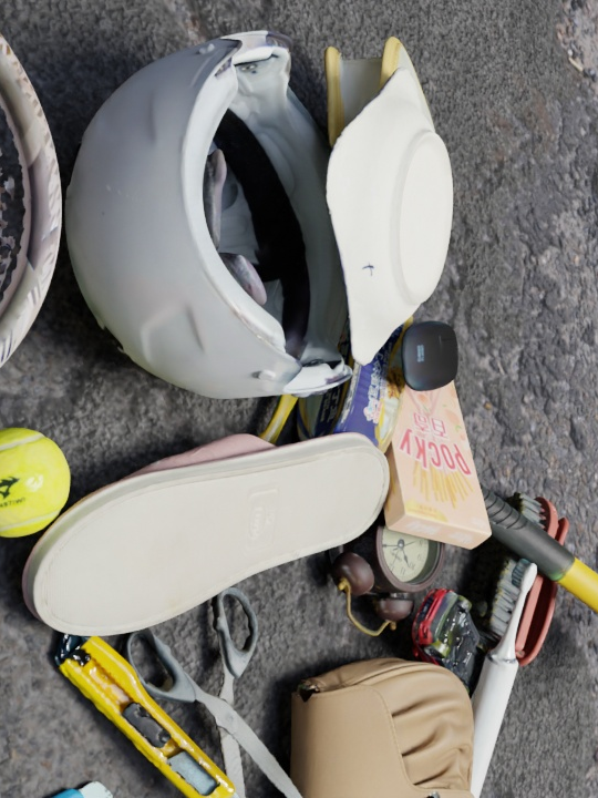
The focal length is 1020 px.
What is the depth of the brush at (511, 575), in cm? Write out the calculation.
Edges: (548, 499), (518, 665)
Physical span parallel to the image plane ≈ 14.5 cm
Apparent span = √((548 − 518)² + (665 − 499)²) = 169 px
Depth = focal length × physical span ÷ apparent span = 1020 × 14.5 ÷ 169 = 87.5 cm
